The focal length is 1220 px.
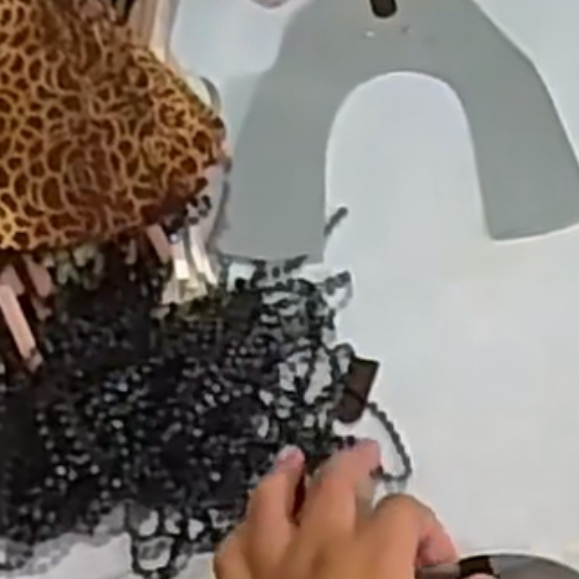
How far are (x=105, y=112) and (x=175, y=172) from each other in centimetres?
3.6

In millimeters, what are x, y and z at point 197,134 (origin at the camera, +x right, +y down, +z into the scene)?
(-38, -66, 533)

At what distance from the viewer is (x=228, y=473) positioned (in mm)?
501

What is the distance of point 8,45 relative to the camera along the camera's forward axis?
20.78 inches

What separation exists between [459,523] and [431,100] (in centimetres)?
21.4

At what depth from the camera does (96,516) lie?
19.71 inches

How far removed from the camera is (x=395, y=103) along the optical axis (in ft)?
1.95

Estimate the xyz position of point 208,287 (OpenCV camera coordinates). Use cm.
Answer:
(-3.5, 0.0, 54.4)

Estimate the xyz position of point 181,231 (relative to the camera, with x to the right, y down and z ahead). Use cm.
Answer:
(-4.6, -2.5, 54.6)

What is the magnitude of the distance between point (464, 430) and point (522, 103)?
17.1 centimetres

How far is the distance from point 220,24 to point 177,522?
256 mm

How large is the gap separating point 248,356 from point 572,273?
0.491 feet

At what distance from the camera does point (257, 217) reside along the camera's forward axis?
0.57 metres

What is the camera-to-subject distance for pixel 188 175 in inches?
20.68

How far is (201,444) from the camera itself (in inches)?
19.71

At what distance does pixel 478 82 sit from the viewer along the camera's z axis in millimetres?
594

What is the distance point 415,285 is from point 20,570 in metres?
0.20

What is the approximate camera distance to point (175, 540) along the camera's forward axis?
0.50 meters
